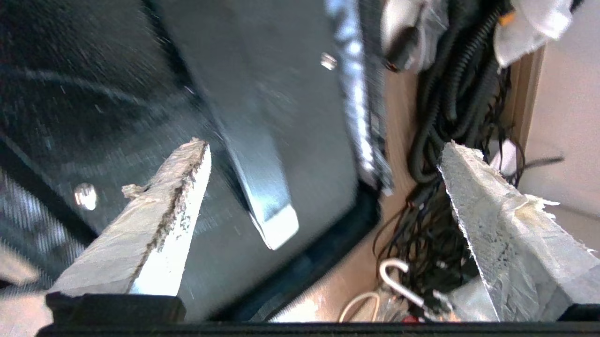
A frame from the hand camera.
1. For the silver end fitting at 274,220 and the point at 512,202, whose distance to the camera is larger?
Farther: the silver end fitting at 274,220
